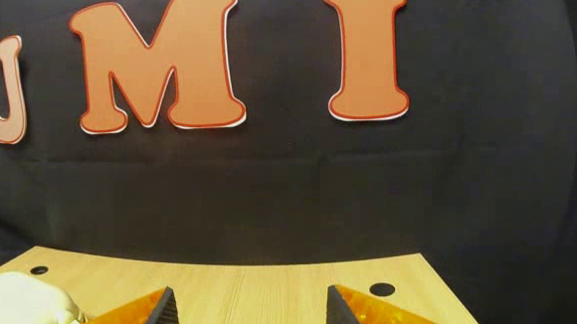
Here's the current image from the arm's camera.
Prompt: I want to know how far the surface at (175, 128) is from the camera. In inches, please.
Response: 23.6 in.

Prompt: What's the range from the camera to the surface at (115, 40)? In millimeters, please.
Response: 526 mm.

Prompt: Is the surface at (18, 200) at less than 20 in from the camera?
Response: No.

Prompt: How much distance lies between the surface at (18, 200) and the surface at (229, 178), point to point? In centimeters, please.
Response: 63.9 cm.

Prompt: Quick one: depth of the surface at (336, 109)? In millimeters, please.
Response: 599 mm.

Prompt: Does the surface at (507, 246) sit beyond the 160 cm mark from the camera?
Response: No.

